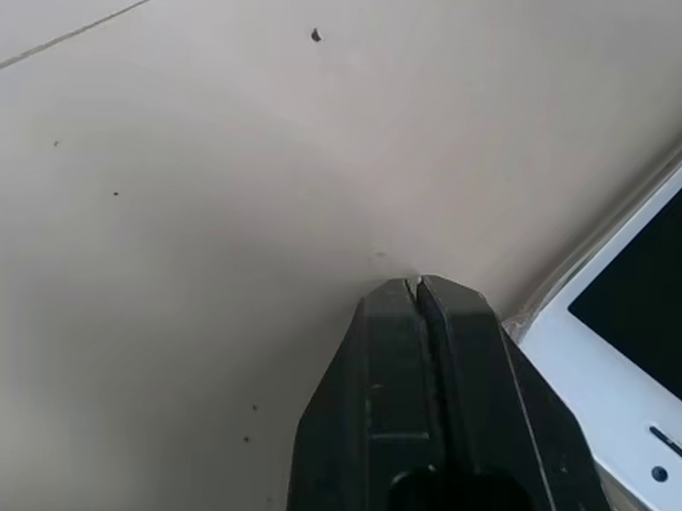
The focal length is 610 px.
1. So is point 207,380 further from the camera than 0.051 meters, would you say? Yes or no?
yes
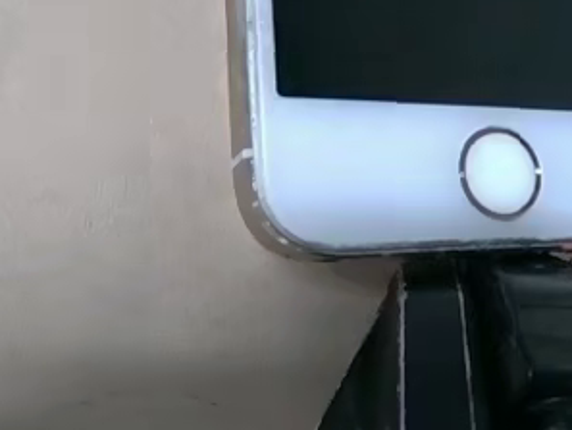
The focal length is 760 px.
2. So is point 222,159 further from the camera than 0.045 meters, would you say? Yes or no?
yes
